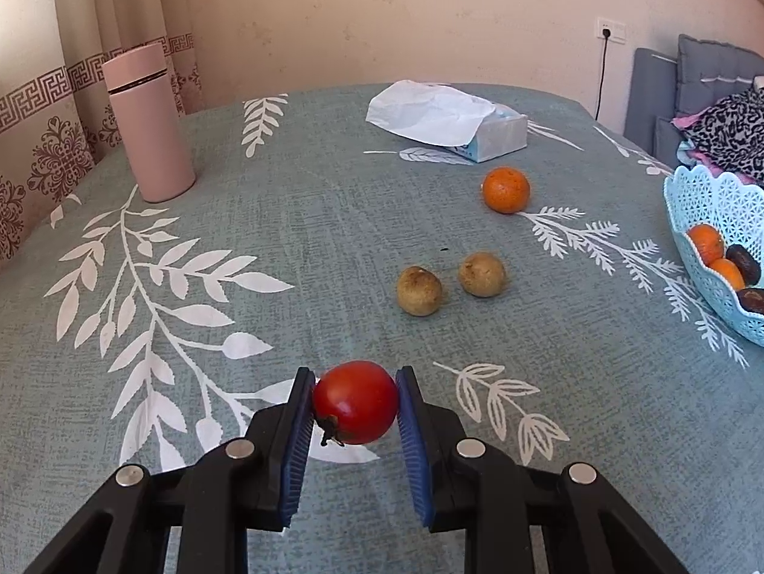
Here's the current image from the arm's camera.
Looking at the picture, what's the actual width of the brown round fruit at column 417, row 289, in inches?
1.0in
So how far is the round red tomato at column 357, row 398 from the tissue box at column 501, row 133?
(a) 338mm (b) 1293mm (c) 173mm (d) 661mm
(a) 338mm
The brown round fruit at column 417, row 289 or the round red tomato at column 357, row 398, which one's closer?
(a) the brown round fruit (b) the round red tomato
(b) the round red tomato
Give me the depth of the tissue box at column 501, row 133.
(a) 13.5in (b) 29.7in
(a) 13.5in
